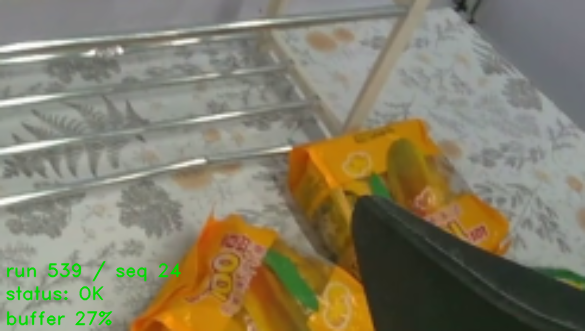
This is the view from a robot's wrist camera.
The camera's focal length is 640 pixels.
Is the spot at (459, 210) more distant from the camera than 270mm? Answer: Yes
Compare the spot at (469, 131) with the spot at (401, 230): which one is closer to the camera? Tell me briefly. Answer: The closer one is the spot at (401, 230).
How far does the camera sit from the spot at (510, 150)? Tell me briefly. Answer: It's 770mm away.
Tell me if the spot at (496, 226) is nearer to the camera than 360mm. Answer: No
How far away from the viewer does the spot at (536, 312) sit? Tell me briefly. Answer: Its depth is about 86mm.
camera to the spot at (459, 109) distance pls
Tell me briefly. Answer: 794mm or so.
